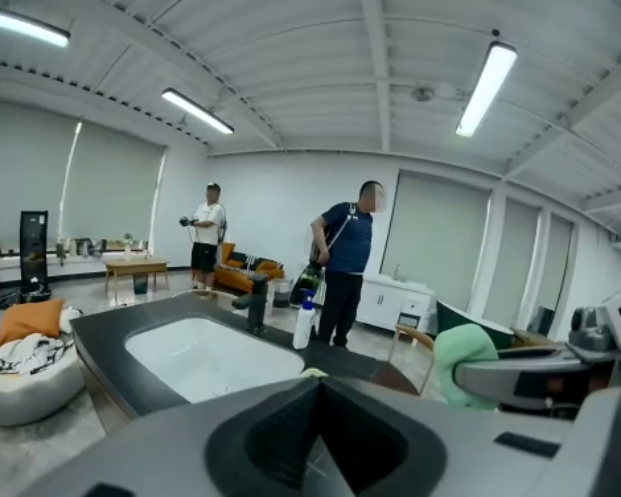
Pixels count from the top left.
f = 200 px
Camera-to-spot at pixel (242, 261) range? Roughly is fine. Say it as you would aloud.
three hundred twenty-six centimetres
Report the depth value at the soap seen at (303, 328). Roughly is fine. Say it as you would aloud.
forty-nine centimetres
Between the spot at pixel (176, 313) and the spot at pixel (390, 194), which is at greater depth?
the spot at pixel (390, 194)
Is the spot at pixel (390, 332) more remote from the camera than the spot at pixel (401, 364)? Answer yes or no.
yes
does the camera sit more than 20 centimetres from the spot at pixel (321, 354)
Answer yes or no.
yes
